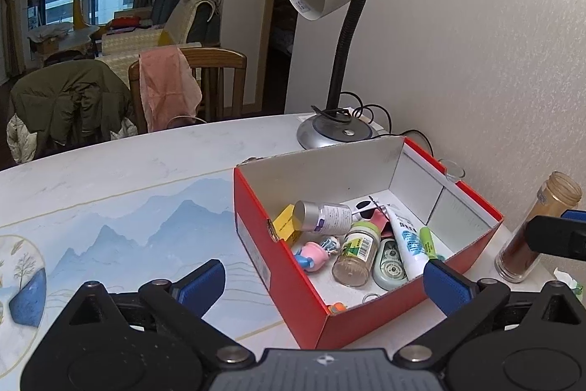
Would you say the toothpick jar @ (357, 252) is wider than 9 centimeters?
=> no
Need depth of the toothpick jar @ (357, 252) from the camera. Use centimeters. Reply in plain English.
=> The depth of the toothpick jar @ (357, 252) is 36.7 centimeters.
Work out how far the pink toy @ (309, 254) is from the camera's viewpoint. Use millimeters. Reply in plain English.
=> The pink toy @ (309, 254) is at a depth of 373 millimeters.
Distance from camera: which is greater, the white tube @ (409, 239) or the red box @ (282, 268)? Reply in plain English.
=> For the white tube @ (409, 239) versus the red box @ (282, 268), the deeper object is the white tube.
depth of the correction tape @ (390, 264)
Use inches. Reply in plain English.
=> The correction tape @ (390, 264) is at a depth of 15.8 inches.
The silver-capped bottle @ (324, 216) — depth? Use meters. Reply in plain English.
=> Along the camera's viewing axis, the silver-capped bottle @ (324, 216) is 0.385 meters out.
